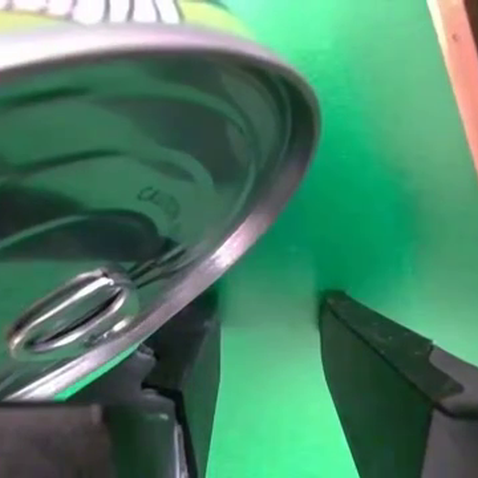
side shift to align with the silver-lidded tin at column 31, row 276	0.05 m left
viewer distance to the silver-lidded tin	0.08 m
